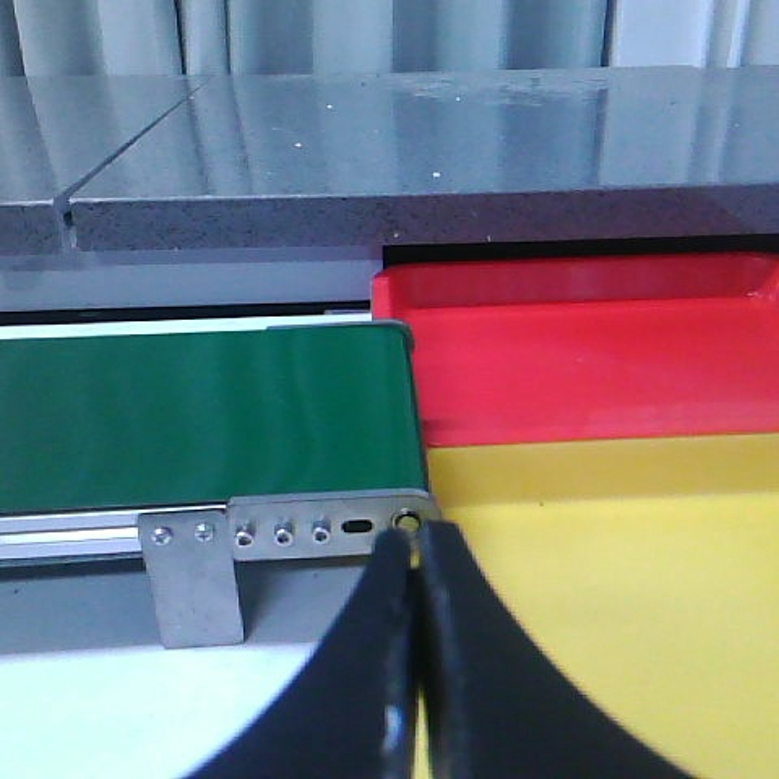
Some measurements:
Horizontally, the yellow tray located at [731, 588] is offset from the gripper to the right.
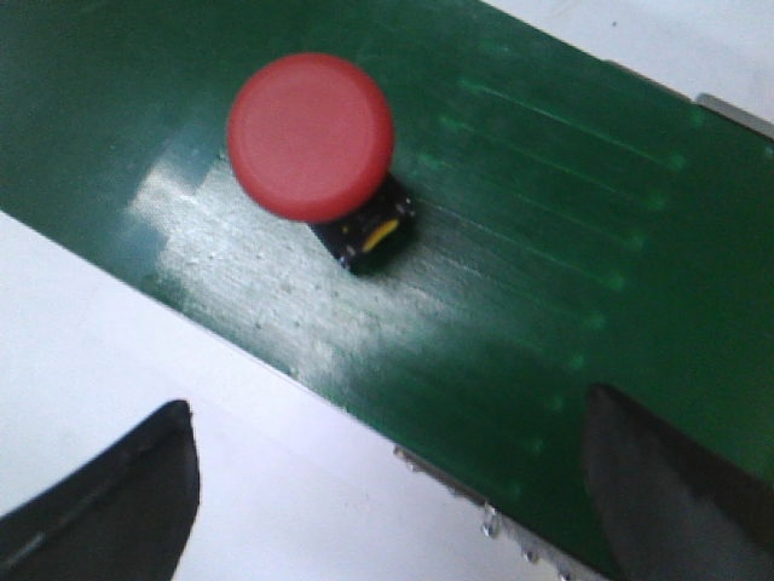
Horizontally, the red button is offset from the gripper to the left.
